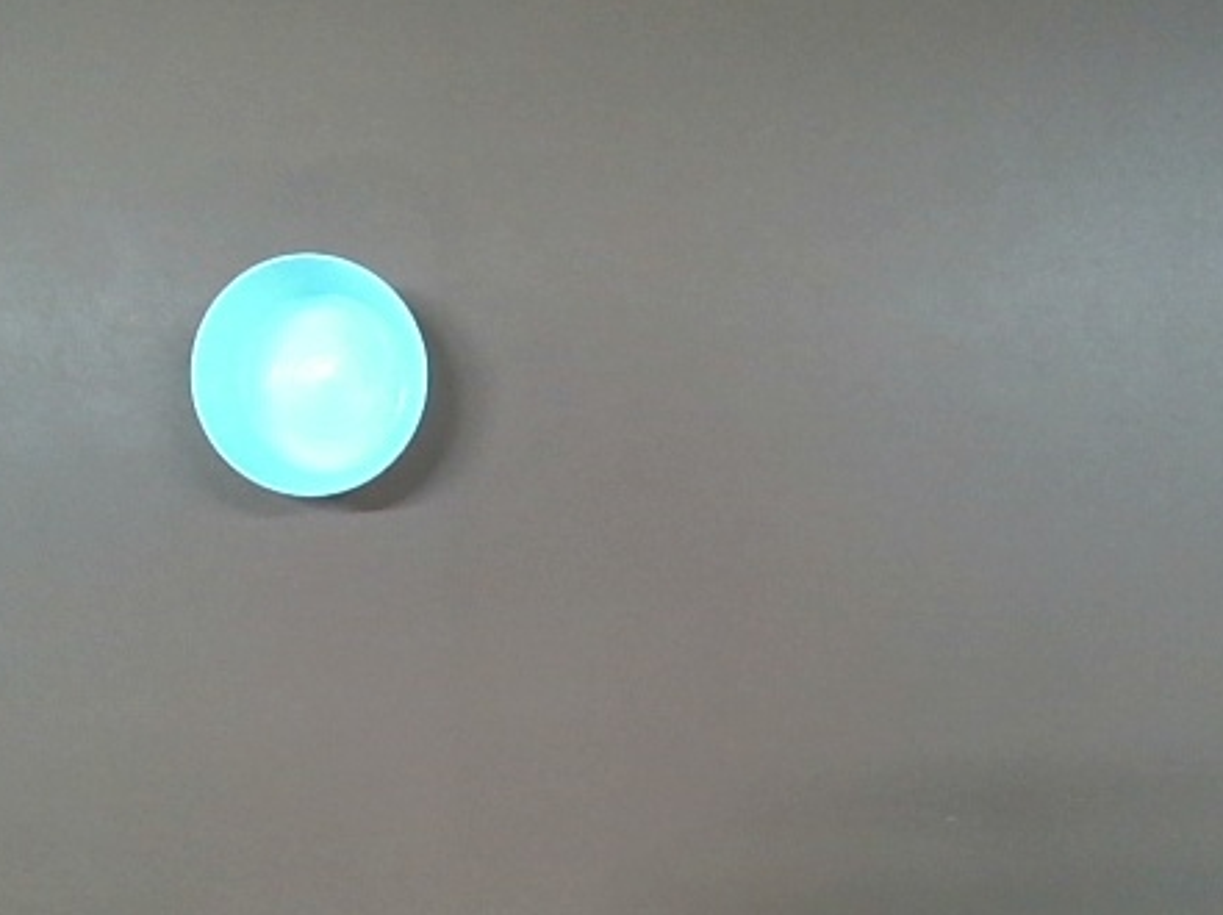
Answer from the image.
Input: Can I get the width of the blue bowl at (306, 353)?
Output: Approximately 11.8 cm
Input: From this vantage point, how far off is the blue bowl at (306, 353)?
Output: Approximately 56.9 cm
